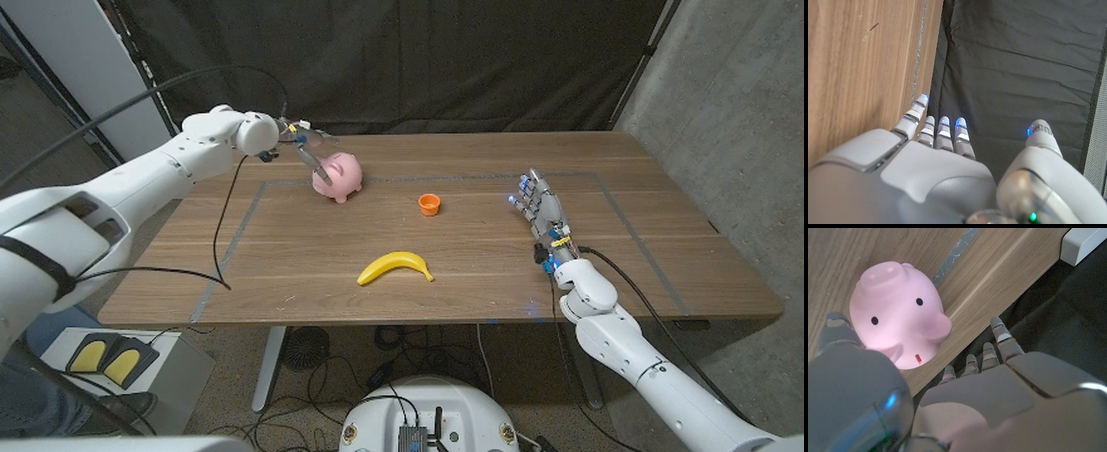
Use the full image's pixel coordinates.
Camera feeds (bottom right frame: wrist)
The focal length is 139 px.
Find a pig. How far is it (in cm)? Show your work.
Position in the image: (896, 308)
Edges: (857, 284), (941, 342)
Span in pixels = √((941 - 857)² + (342 - 284)²) = 102 px
True span ≈ 11.0 cm
Distance from the camera = focal length × true span / span in pixels = 139 × 11.0 / 102 = 15.0 cm
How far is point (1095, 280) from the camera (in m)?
0.312
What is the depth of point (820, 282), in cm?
17.5
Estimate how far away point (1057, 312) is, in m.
0.345
